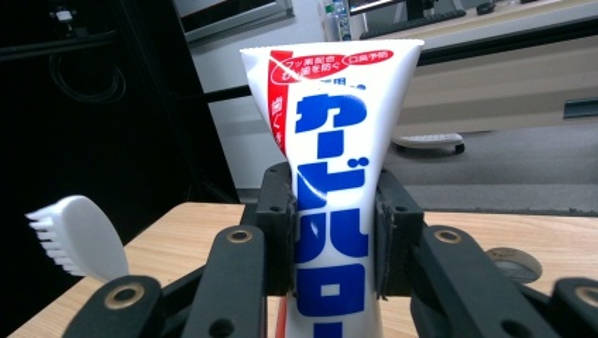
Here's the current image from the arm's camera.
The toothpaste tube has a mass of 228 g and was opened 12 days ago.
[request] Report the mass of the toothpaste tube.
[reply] The toothpaste tube has a mass of 228 g.
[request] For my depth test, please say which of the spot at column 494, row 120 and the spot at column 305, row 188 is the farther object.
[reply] The spot at column 494, row 120.
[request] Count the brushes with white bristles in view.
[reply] Just one.
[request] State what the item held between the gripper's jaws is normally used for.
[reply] It is toothpaste, used with a brush for cleaning teeth.
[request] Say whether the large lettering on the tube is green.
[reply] No, it's blue.
